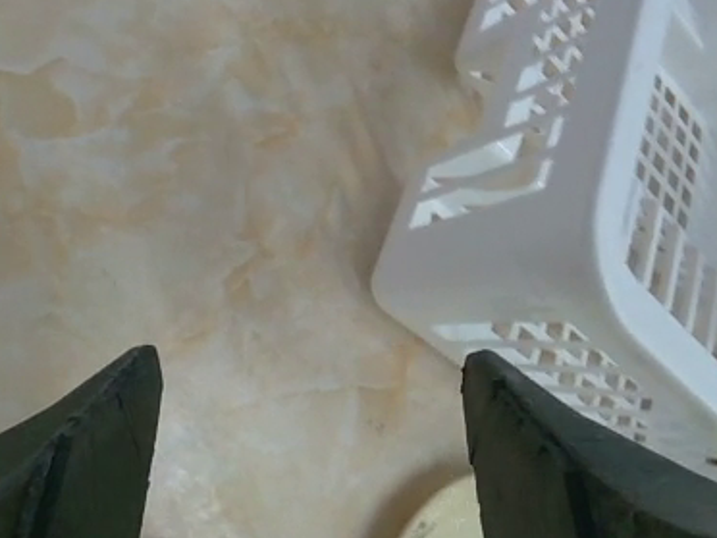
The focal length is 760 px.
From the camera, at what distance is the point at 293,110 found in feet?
1.111

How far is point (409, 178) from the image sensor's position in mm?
380

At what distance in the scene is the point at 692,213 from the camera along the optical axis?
55.7 cm

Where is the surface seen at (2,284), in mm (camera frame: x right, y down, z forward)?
(-121, 5, 247)

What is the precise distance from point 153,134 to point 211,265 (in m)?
0.056

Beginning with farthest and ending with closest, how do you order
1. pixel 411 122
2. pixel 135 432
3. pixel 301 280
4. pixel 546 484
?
pixel 411 122
pixel 301 280
pixel 135 432
pixel 546 484

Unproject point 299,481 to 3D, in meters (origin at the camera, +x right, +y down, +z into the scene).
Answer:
(-0.025, 0.089, 0.314)

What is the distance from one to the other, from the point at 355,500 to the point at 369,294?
9.3cm

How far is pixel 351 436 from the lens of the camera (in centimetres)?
33.5

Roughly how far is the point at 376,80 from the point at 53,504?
1.034 ft

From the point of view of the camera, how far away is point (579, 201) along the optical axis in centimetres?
25.9

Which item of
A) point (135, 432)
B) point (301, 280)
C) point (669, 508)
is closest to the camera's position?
point (669, 508)

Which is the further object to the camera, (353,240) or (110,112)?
(353,240)

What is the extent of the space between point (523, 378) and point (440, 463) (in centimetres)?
25.0

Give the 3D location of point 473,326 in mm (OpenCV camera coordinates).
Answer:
(51, 26, 339)

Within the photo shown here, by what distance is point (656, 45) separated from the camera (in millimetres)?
286

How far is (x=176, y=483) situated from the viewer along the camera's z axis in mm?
278

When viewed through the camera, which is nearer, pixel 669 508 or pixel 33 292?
pixel 669 508

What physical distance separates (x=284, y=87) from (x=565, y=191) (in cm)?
13.8

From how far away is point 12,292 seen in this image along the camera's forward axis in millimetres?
249

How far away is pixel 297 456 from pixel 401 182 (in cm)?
14.4

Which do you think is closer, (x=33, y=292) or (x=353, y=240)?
(x=33, y=292)

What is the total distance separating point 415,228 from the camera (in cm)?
33.1
